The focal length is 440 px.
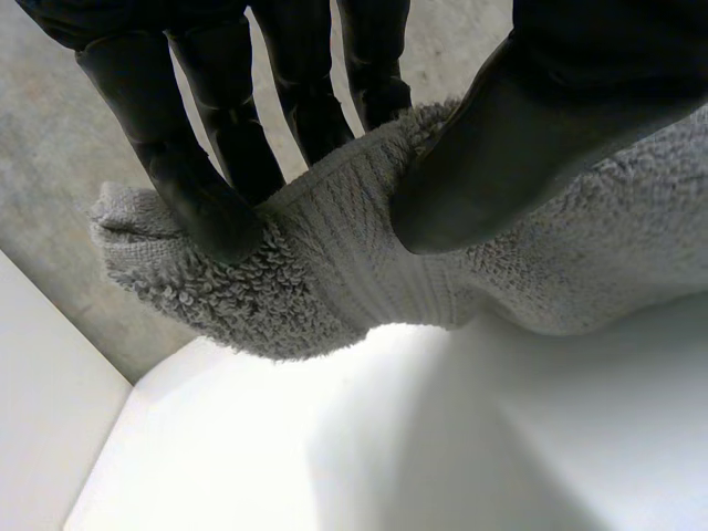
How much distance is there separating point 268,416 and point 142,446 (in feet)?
0.672

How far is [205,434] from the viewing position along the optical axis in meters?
0.406

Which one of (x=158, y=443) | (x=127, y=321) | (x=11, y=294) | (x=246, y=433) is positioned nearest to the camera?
(x=246, y=433)

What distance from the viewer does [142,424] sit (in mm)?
523

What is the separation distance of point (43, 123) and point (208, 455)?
1.688ft

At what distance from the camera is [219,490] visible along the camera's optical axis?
32.1cm

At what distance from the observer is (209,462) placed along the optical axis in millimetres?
360

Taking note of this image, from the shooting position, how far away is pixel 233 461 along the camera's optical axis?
1.115 feet

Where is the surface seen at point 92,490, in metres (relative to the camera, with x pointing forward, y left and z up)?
(0.463, 0.283, -0.239)

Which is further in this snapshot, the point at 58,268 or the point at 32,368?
the point at 58,268

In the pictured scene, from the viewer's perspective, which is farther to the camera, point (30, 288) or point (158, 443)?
point (30, 288)

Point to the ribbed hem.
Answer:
[354,266]

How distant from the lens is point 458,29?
0.681 metres

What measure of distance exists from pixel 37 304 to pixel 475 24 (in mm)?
778

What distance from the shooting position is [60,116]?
0.589 meters

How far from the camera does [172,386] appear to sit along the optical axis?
1.865ft

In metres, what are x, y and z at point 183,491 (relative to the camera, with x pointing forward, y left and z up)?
(0.351, 0.140, -0.181)

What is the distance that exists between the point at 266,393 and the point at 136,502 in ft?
0.484
